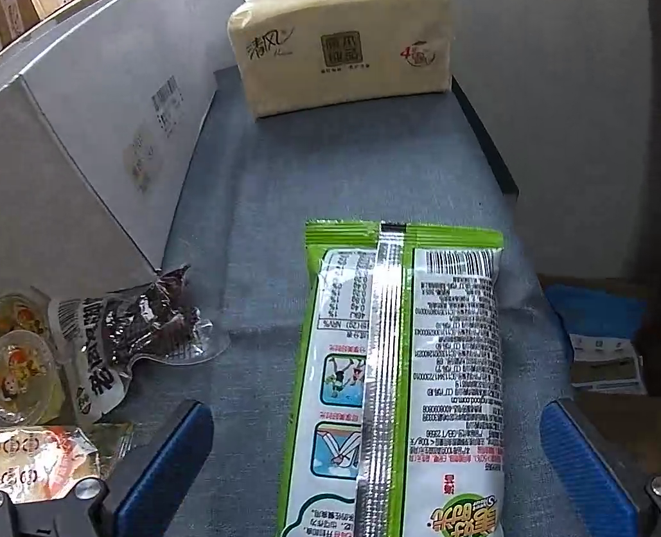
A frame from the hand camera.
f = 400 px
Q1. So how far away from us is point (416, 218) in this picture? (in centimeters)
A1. 18

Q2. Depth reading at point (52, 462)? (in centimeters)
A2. 11

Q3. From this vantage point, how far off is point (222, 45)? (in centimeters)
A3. 33

